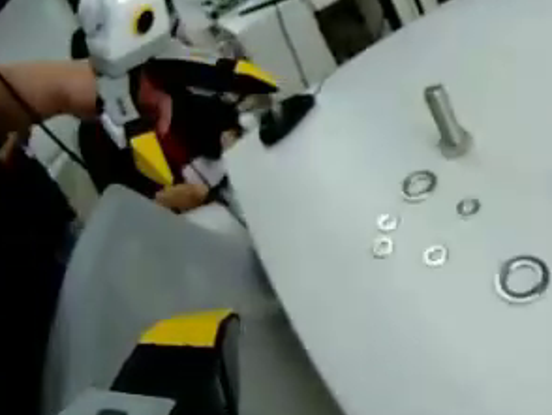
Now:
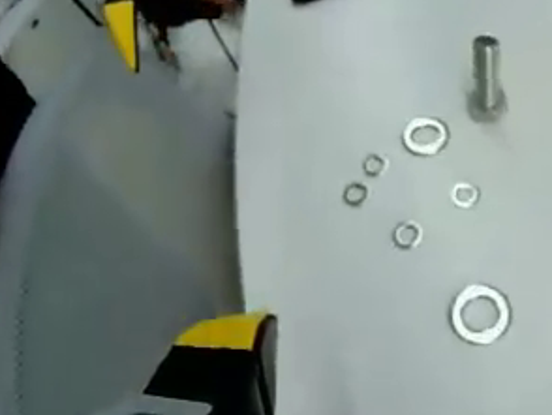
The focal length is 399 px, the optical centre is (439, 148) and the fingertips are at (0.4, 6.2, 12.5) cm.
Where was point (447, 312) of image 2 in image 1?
[495, 290]
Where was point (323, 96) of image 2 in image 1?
[323, 197]
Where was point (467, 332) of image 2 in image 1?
[518, 297]
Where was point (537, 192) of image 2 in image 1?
[522, 181]
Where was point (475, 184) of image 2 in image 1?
[472, 198]
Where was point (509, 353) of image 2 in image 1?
out of view
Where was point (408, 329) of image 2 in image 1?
[470, 318]
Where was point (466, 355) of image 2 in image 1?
[525, 314]
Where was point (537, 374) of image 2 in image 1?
out of view
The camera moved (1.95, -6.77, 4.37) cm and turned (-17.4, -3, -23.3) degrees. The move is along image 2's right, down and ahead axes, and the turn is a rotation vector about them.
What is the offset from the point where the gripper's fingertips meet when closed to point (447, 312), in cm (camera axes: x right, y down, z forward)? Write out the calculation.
Match in image 1: (495, 290)
Lens distortion: small
With the camera's turn undone = (495, 290) rotated by (17.4, 3, 23.3) degrees = (478, 180)
Shift in y = 180 - 312 = -132 px
Pixels from centre = 180 - 148 = 32 px
Depth = (focal length * move down - pixels from centre * move ahead) / shift = (399 * (-6.77) - 32 * 4.37) / (-132) = (-2701.23 - 139.84) / (-132) = -2841.07 / (-132) = 21.5 cm
Right of the camera ~ 0.5 cm
Down from the camera ~ 9.4 cm
From the fingertips = (right, down, depth) - fingertips = (0.5, 9.4, 21.5) - (0.4, 6.2, 12.5) = (0.1, 3.2, 9.0) cm
Between the fingers? no
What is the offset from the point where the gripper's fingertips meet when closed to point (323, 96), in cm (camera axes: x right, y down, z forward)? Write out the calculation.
Match in image 1: (323, 197)
Lens distortion: small
With the camera's turn undone = (323, 197) rotated by (17.4, 3, 23.3) degrees = (357, 31)
Shift in y = 31 - 96 = -65 px
Pixels from centre = 31 - 148 = -117 px
Depth = (focal length * move down - pixels from centre * move ahead) / shift = (399 * (-6.77) - (-117) * 4.37) / (-65) = (-2701.23 - (-511.29)) / (-65) = -2189.94 / (-65) = 33.7 cm
Right of the camera ~ -10.1 cm
Down from the camera ~ -4.5 cm
From the fingertips = (right, down, depth) - fingertips = (-10.1, -4.5, 33.7) - (0.4, 6.2, 12.5) = (-10.5, -10.7, 21.2) cm
Between the fingers? no
